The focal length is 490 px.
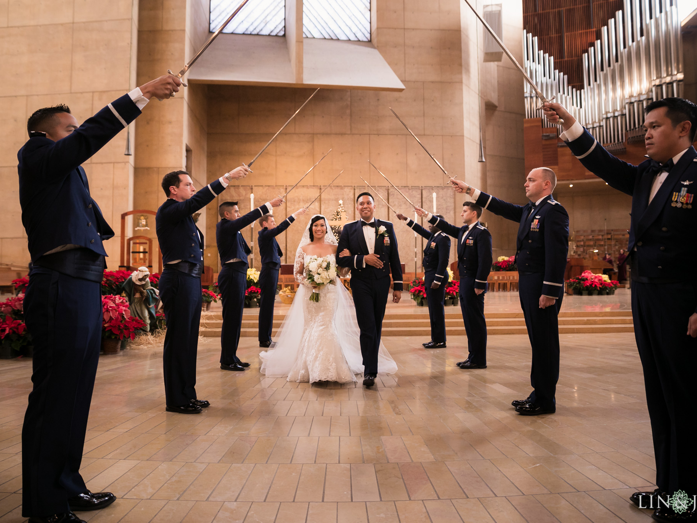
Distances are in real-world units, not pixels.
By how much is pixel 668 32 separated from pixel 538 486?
2115 centimetres

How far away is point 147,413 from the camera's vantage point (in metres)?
4.07

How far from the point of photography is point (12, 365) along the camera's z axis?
246 inches

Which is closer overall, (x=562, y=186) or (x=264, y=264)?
(x=264, y=264)

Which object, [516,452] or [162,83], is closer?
[162,83]

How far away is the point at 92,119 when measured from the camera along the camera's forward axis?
2.22 meters

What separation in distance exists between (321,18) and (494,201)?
17.0m

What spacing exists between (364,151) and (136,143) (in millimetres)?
8050

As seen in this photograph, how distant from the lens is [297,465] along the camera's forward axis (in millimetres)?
2863

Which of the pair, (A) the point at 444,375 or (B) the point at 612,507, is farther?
(A) the point at 444,375

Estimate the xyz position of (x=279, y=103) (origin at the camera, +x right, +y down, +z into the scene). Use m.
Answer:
(-2.61, -6.04, 18.77)

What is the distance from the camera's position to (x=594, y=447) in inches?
123

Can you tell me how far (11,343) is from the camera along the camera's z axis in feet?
22.2

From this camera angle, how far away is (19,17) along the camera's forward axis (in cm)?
1473

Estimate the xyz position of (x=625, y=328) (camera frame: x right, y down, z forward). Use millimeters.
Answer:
(5485, 1315, 9551)

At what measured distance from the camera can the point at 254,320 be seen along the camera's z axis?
31.7 ft

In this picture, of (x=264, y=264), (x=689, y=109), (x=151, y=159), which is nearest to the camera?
(x=689, y=109)

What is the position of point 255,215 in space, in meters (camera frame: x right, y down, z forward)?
(-0.92, -0.46, 4.89)

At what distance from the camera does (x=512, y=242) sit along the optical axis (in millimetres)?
21426

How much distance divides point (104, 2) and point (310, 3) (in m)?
7.33

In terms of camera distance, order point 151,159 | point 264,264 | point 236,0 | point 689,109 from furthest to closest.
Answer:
point 236,0, point 151,159, point 264,264, point 689,109

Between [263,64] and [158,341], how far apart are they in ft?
38.8

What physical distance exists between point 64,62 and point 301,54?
7064 millimetres
